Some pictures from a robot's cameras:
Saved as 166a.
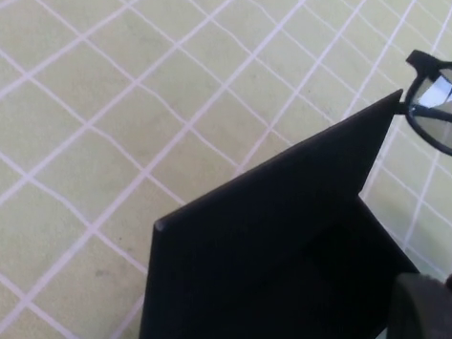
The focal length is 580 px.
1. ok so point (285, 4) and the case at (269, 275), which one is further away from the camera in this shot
Point (285, 4).
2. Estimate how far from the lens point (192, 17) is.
39.4 cm.
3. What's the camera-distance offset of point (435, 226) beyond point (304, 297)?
10.6 cm.
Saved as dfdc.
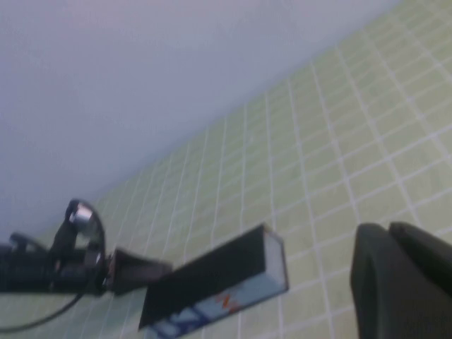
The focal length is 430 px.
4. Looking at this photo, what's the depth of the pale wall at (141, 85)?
80.2 cm.
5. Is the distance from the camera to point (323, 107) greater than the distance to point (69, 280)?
Yes.
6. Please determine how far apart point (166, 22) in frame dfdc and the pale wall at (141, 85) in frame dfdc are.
13.0 cm.
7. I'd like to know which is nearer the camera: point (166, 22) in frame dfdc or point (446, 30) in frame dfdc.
Point (446, 30) in frame dfdc.
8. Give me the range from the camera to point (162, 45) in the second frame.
75.0 cm.
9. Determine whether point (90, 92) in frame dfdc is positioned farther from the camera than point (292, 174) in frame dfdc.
Yes.
